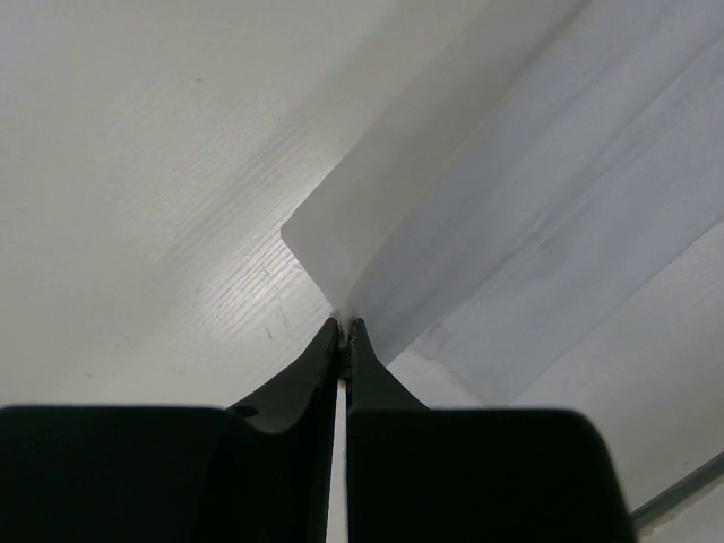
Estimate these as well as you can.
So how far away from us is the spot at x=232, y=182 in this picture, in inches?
10.7 inches
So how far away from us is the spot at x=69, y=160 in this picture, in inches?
10.6 inches
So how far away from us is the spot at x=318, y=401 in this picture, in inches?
3.2 inches
